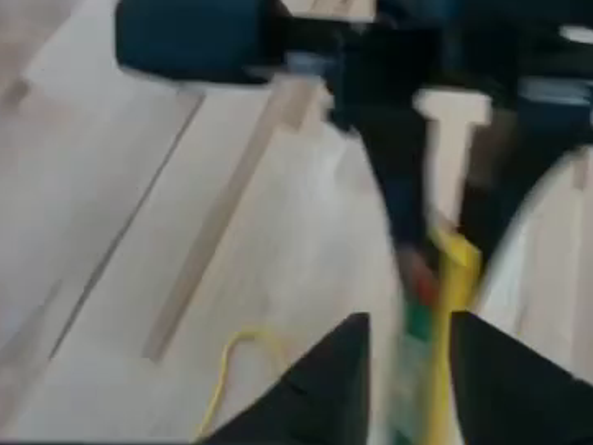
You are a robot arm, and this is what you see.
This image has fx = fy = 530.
the spot at (534, 278) camera distance	32.5 cm
which farther the spot at (579, 15) vs the spot at (117, 281)	The spot at (117, 281)
distant one of the spot at (296, 302), the spot at (7, 398)	The spot at (296, 302)
the spot at (219, 266) depth value	28.2 cm
the spot at (342, 48) depth from viewpoint	14.4 cm
the spot at (219, 266)–the spot at (7, 398) distance	10.6 cm
